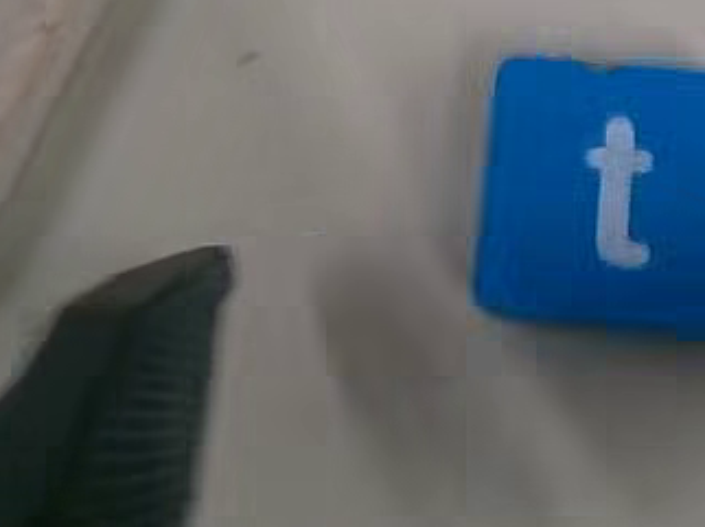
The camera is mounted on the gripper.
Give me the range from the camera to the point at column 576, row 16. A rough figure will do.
13 cm
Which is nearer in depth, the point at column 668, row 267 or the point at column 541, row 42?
The point at column 668, row 267
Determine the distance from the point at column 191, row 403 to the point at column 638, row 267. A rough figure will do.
6 cm
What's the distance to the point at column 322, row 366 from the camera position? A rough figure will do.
13 cm
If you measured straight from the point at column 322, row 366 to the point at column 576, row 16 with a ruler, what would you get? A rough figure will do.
7 cm
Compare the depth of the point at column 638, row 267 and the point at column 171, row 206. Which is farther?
The point at column 171, row 206
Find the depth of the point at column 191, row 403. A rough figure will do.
9 cm
